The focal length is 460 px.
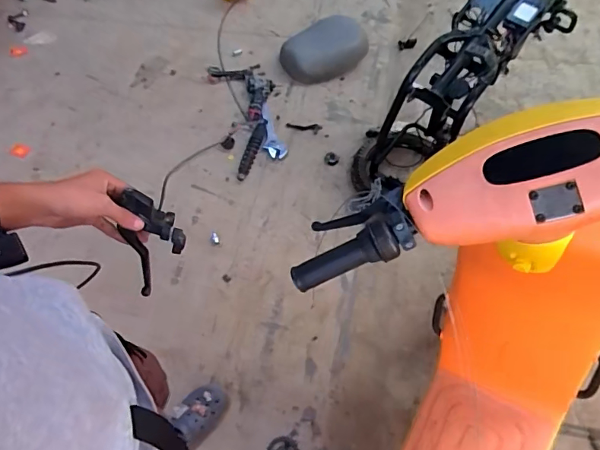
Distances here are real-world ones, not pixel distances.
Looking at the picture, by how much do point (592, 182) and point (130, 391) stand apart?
54.0 centimetres

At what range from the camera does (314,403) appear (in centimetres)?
130.1

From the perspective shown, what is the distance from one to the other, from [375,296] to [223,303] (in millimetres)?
474

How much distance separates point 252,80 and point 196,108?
0.244 meters

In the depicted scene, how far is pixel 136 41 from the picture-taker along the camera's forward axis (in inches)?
74.93

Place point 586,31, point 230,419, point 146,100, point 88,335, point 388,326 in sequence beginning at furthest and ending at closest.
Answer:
point 586,31, point 146,100, point 388,326, point 230,419, point 88,335

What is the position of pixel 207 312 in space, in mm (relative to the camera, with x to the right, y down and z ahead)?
(-288, 270, 1424)

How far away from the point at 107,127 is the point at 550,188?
1630 millimetres

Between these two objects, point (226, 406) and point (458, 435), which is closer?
point (458, 435)

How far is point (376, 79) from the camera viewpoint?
1.851 meters

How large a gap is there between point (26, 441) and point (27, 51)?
6.616 feet

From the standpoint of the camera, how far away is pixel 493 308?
3.270ft

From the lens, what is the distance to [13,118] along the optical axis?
167.6 cm

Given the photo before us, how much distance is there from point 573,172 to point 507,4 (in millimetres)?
1060

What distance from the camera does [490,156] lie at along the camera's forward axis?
53.0 centimetres

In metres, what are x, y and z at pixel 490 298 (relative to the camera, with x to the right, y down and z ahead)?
(0.410, 0.159, 0.990)

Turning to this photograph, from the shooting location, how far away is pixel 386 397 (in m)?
1.301

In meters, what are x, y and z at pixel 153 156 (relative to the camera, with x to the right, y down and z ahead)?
(-0.544, -0.256, 1.709)

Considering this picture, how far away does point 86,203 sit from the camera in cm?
54.6

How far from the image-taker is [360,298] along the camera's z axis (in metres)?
1.430

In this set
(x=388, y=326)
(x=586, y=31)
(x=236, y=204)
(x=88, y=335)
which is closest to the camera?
(x=88, y=335)

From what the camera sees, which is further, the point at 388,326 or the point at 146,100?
the point at 146,100

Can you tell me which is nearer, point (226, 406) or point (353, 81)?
point (226, 406)
